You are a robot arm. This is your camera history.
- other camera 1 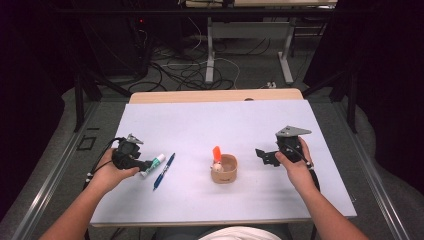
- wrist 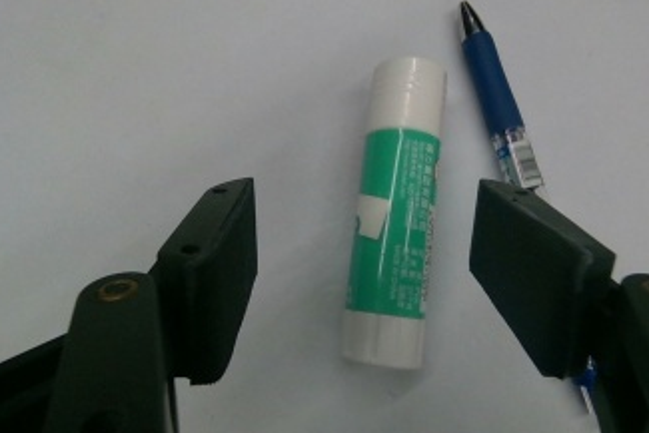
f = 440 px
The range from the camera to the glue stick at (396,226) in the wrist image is 13 cm.
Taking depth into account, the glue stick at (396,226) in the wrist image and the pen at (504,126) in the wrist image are 6 cm apart.
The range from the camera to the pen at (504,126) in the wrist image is 15 cm.
